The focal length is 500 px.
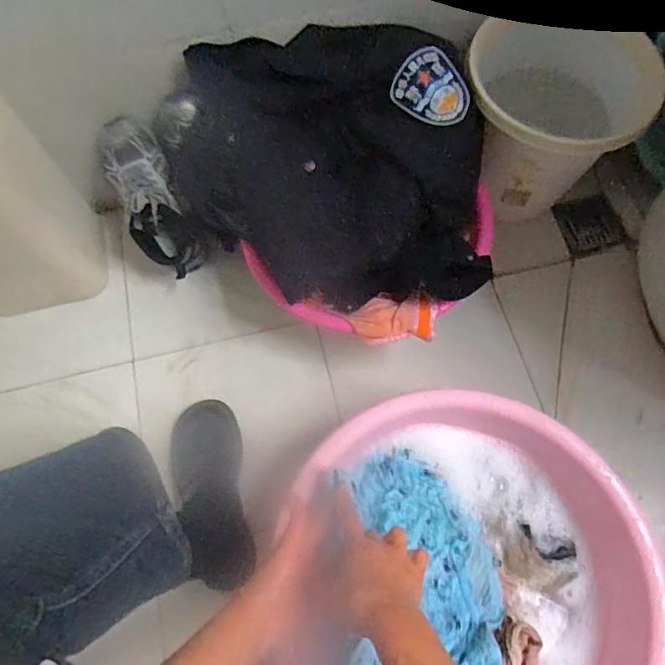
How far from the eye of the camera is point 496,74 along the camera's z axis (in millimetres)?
765

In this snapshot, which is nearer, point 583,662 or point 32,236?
point 583,662

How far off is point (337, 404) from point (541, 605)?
36.7cm

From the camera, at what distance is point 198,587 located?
68.2cm

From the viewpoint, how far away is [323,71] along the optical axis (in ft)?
2.225

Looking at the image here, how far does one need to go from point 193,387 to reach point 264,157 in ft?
1.207

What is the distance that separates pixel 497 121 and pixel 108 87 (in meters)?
0.529

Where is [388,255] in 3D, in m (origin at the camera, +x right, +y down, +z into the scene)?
(0.074, -0.102, 0.669)

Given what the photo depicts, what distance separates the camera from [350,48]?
0.659 metres

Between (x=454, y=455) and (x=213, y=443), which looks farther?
(x=213, y=443)

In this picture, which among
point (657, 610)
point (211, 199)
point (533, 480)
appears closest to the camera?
point (657, 610)

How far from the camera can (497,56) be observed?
0.751m

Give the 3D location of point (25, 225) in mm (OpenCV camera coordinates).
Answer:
(-408, -142, 666)

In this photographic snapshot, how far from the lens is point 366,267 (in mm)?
682

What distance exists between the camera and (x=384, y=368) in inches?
29.70

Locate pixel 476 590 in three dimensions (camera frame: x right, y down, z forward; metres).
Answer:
(0.171, 0.306, 0.593)

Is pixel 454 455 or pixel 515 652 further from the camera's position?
pixel 454 455

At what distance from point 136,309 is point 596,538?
742mm

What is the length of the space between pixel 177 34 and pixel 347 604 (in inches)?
27.38

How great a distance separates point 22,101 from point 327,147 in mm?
401

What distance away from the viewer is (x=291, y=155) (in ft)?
2.305

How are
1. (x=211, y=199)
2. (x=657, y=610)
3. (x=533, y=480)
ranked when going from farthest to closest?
(x=211, y=199) → (x=533, y=480) → (x=657, y=610)

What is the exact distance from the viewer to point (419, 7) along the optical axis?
2.179ft
